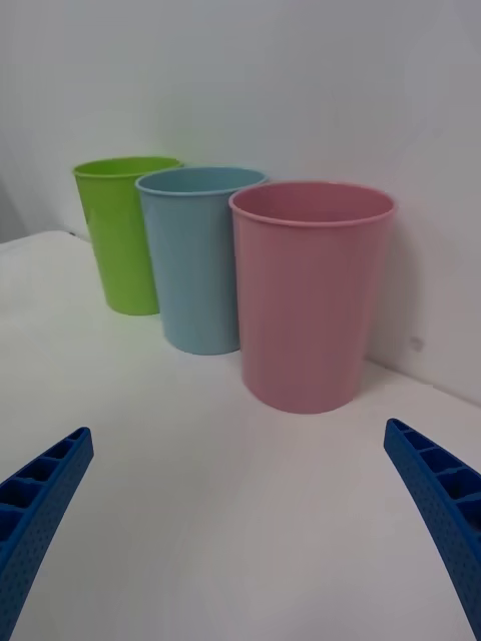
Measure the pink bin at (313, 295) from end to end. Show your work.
Real size ≈ 26.4 cm
Endpoints: (312, 182), (312, 414)
Size in pixels = 414 - 182 = 232 px
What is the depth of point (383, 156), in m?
0.412
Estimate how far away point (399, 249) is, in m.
0.442
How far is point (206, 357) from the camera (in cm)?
54.9
